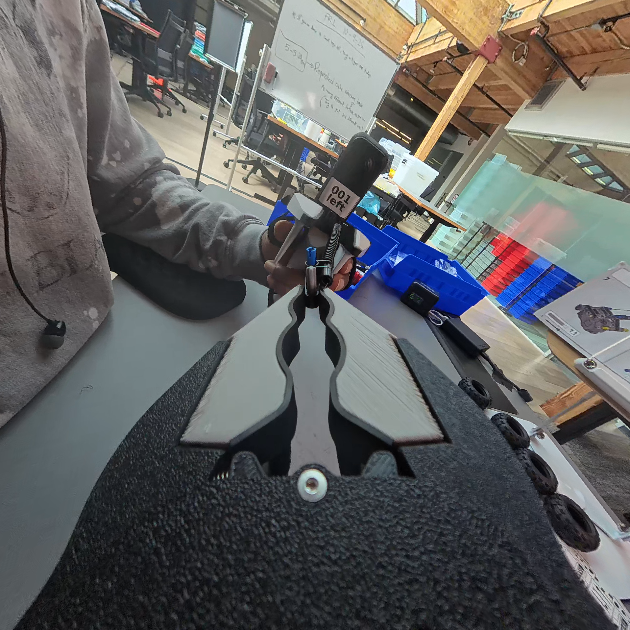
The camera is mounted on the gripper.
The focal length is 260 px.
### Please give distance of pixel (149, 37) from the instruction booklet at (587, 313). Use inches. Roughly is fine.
197 inches

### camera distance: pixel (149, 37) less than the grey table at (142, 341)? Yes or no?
no

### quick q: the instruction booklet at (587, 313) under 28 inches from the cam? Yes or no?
yes

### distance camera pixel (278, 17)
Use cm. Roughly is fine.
175 centimeters

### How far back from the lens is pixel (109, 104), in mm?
272 millimeters

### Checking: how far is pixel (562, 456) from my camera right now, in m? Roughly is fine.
0.45 meters

